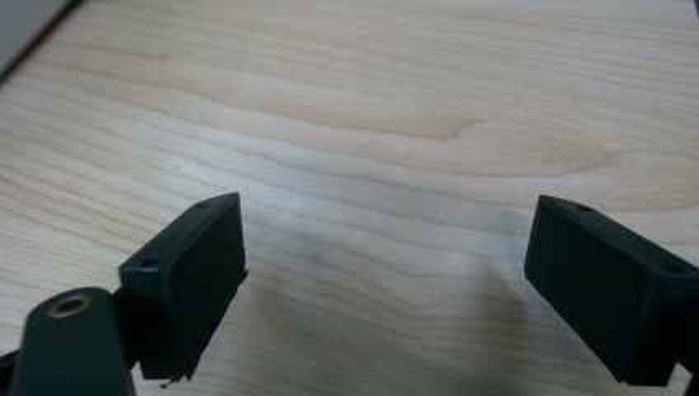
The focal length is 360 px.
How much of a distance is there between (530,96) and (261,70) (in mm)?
111

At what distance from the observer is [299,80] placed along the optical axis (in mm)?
149

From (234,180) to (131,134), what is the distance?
4.9 cm

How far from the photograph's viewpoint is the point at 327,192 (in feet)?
0.404

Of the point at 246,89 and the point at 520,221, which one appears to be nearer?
the point at 520,221

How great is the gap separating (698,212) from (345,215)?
4.55 inches

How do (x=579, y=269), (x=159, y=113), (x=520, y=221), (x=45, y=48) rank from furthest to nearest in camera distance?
(x=45, y=48)
(x=159, y=113)
(x=520, y=221)
(x=579, y=269)

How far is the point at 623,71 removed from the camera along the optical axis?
0.485ft

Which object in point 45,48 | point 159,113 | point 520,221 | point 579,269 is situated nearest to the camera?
point 579,269

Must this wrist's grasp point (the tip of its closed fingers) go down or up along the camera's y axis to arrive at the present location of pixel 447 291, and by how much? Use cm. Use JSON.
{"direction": "down", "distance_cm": 2.1}

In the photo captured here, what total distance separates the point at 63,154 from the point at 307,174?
0.304 ft

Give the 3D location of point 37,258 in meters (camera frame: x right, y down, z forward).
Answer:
(-0.099, 0.019, 0.113)

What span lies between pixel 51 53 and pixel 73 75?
2.0 centimetres

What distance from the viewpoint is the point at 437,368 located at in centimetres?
9.6

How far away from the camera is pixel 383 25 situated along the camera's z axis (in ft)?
0.542

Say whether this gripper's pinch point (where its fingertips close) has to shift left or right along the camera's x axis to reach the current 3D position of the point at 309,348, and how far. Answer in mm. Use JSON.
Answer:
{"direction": "left", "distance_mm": 20}

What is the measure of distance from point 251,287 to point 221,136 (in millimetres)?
61

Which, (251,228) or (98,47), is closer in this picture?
(251,228)

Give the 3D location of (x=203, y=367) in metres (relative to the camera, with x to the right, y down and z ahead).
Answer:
(-0.040, 0.046, 0.097)

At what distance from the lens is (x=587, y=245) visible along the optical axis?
0.072 m

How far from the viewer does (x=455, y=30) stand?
0.162 metres

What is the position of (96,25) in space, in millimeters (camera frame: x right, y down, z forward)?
(-121, -82, 170)

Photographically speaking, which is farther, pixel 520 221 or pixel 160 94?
pixel 160 94

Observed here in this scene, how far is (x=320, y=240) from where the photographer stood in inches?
4.52

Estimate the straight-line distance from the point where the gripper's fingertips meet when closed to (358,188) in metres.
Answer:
0.016

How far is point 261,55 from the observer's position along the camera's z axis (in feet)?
0.515

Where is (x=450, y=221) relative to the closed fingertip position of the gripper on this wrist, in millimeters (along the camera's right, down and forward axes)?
(24, 1, 5)
